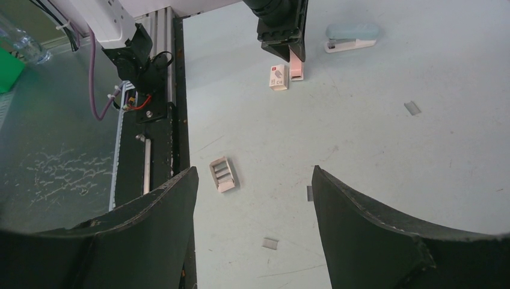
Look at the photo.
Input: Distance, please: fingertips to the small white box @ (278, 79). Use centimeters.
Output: 40.6
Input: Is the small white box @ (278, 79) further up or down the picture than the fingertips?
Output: up
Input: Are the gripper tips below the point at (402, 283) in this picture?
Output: no
